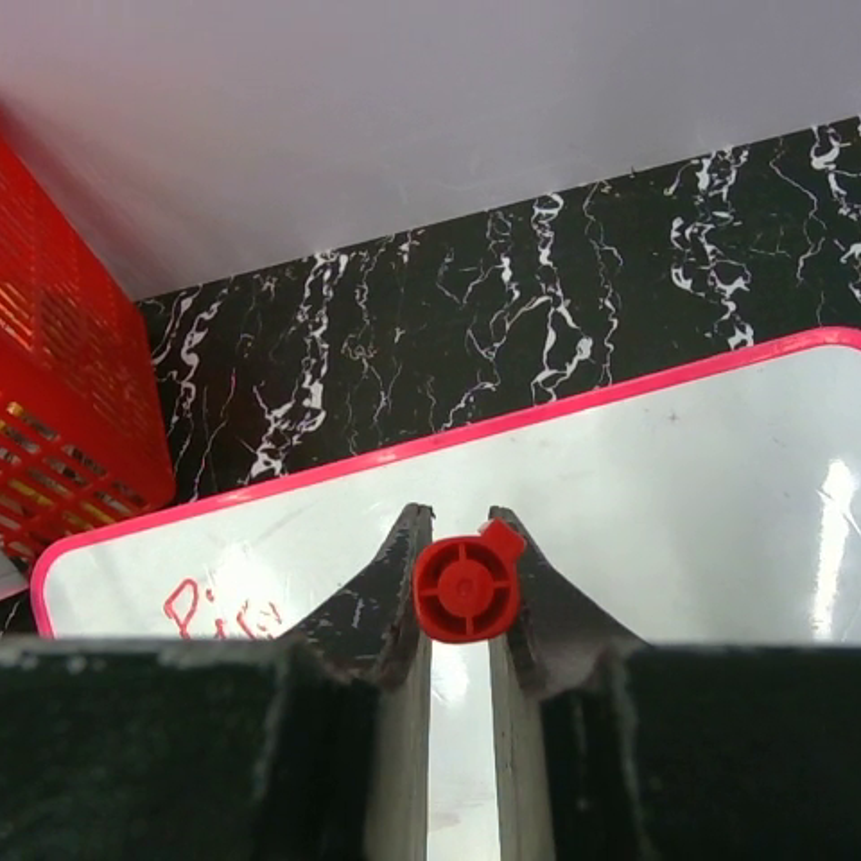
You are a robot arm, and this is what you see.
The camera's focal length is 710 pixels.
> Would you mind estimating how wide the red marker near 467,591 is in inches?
around 0.6 in
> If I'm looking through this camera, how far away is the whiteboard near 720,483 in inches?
around 9.2 in
